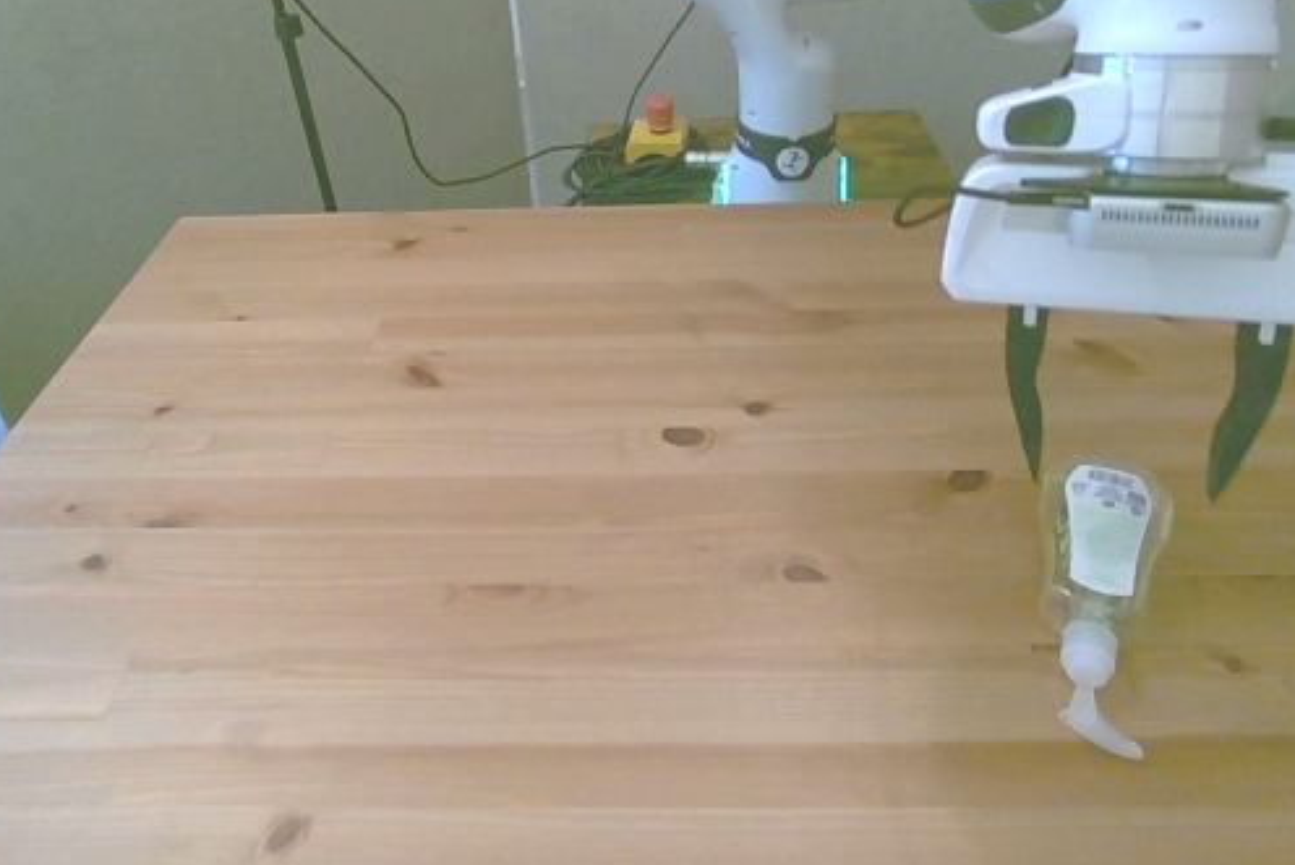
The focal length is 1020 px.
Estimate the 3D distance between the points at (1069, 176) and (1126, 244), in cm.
4.6
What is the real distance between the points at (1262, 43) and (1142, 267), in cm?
11.3
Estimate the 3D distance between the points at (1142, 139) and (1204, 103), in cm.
2.9
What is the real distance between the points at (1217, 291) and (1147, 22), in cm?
13.5
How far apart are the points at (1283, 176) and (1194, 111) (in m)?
0.060
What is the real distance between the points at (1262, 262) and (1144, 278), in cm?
5.0
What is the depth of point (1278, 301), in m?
0.483
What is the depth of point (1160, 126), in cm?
46.0
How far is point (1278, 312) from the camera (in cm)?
48.5
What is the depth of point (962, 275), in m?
0.527
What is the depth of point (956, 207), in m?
0.517
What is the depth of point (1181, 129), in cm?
45.7
